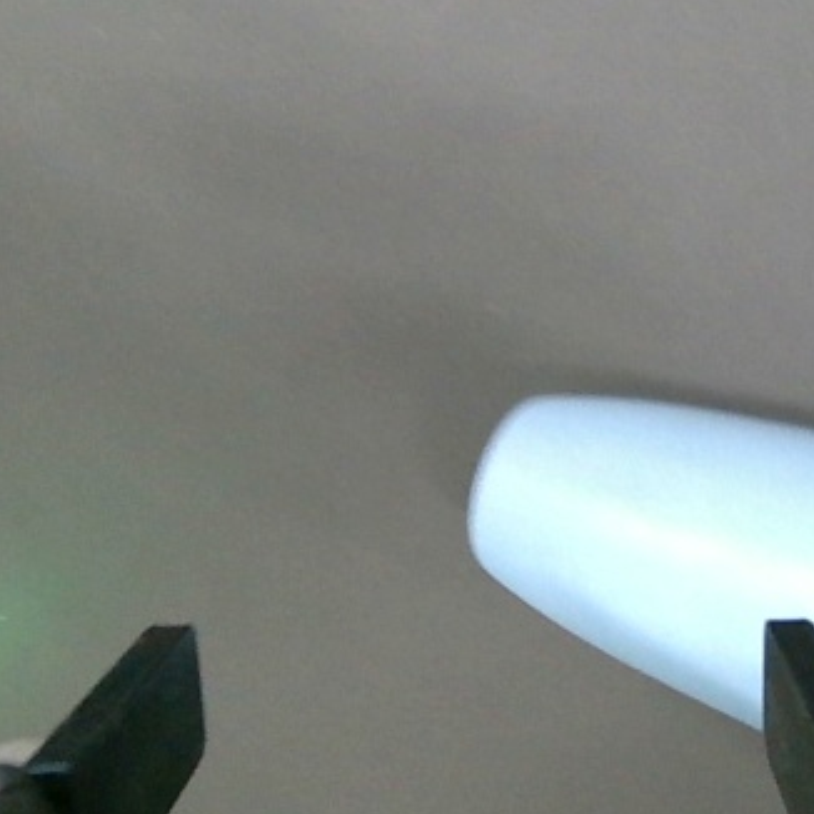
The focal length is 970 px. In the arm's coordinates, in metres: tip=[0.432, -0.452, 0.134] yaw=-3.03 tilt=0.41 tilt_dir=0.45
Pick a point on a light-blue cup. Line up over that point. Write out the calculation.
Light-blue cup: at (702, 548)
Spot straight below the gripper: (633, 501)
Offset right in the picture ≈ 0.019 m
Offset up in the picture ≈ -0.006 m
Picture right, in the arm's axes = (cos(yaw), sin(yaw)) = (cos(-3.03), sin(-3.03)) = (-0.994, -0.111)
Picture up, in the arm's axes = (-sin(yaw), cos(yaw)) = (0.111, -0.994)
Move = offset right × picture right + offset up × picture up = 0.019 × (-0.994, -0.111) + (-0.006) × (0.111, -0.994) = (-0.020, 0.004) m
Target = tip + move = (0.432, -0.452) + (-0.020, 0.004) = (0.412, -0.448) m
Distance to move = √((-0.020)² + 0.004²) = 0.02040 m
Lined up to begin with (within 0.02 m)? 0.02040 ≥ 0.02, so no
